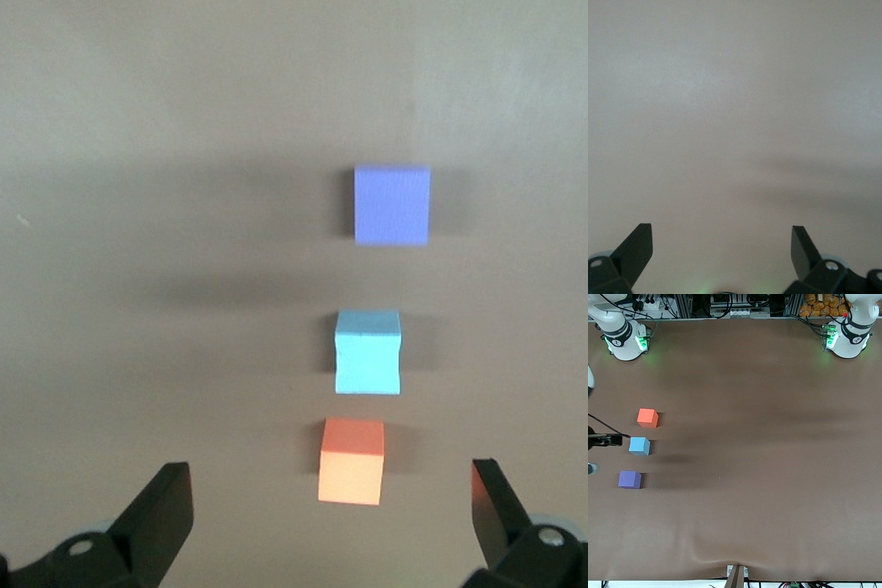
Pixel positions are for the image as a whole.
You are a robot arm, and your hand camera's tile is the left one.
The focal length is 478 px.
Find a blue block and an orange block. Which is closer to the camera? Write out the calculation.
Blue block: at (369, 351), depth ≈ 41.7 cm
Orange block: at (351, 462), depth ≈ 46.1 cm
Comparison: 41.7 < 46.1
Answer: blue block
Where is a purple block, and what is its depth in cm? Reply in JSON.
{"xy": [391, 207], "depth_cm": 37.6}
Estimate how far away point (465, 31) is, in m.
0.38
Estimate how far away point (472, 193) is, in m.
0.43
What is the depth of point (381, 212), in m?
0.38
